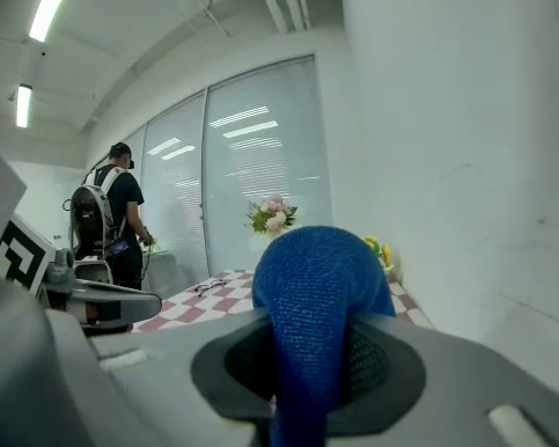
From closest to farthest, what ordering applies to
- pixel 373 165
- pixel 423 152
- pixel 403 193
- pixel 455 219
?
pixel 455 219, pixel 423 152, pixel 403 193, pixel 373 165

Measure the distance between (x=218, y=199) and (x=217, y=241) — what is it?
348 mm

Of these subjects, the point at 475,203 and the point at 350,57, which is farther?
the point at 350,57

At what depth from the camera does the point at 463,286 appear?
0.572 feet

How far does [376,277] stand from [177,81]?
262.2cm

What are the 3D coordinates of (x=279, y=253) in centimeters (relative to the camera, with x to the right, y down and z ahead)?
(0.0, 1.6, 9.3)

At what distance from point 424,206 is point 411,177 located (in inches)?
4.04

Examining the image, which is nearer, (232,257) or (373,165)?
(373,165)

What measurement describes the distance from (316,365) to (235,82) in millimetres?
1947

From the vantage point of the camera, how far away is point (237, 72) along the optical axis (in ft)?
4.373

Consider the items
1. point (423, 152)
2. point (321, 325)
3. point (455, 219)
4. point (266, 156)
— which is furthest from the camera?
point (266, 156)

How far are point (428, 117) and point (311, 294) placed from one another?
0.401m

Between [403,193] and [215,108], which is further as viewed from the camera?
[215,108]

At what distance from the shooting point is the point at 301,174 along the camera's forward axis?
1.200 m

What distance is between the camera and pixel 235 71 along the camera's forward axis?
1.342m

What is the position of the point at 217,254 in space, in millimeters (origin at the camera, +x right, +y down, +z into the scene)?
(-539, 262, 1493)

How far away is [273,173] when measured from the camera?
50.19 inches

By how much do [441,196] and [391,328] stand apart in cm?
32.2

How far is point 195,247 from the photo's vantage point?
157.2 cm

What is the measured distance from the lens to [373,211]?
0.919 m

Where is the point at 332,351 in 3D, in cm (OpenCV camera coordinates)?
(2.3, 6.1, 6.9)

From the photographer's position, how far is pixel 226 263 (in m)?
1.470

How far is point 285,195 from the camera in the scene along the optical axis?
125.2 centimetres
